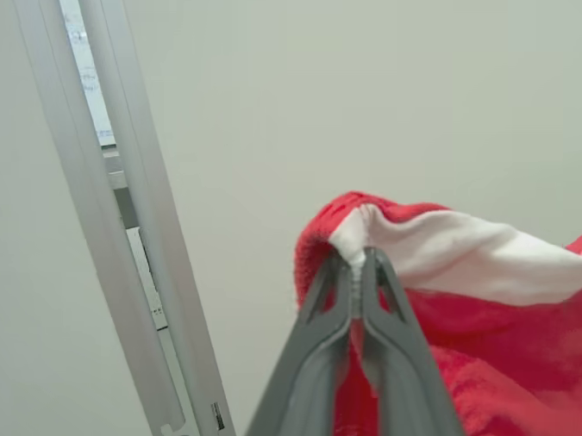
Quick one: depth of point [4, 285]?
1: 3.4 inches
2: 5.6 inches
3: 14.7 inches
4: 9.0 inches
3
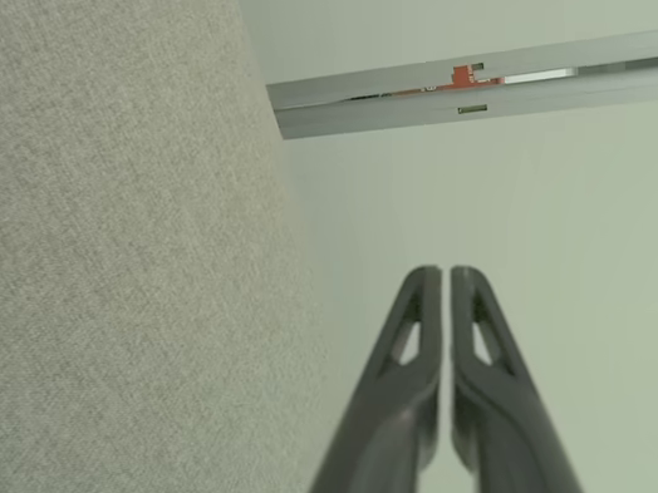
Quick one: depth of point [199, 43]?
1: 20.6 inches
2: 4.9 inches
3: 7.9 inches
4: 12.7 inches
4
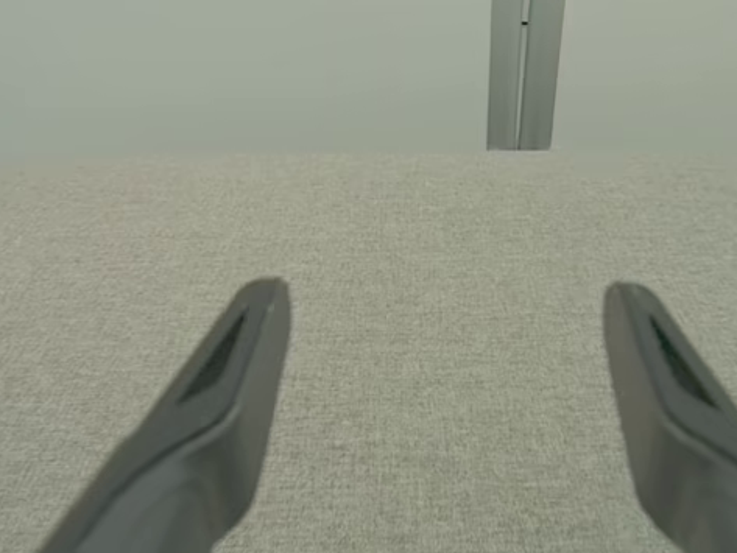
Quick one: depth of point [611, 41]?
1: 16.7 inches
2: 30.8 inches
2
